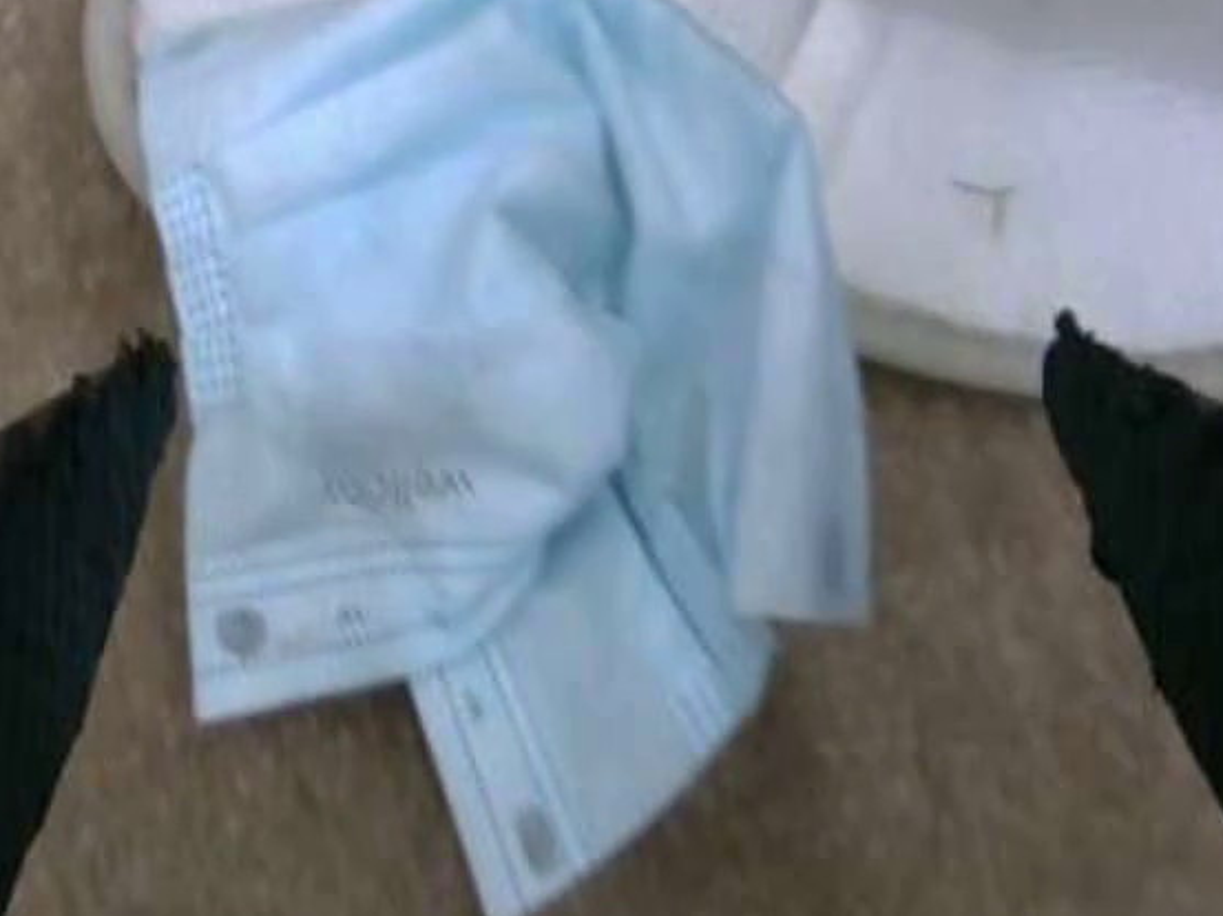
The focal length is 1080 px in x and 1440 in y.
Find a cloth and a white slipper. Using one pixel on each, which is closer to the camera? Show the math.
Cloth: at (518, 355), depth ≈ 16.6 cm
White slipper: at (1084, 96), depth ≈ 21.3 cm
Comparison: 16.6 < 21.3
Closer to the camera: cloth
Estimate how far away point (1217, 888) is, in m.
0.190
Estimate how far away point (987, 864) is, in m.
0.184
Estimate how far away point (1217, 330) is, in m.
0.213
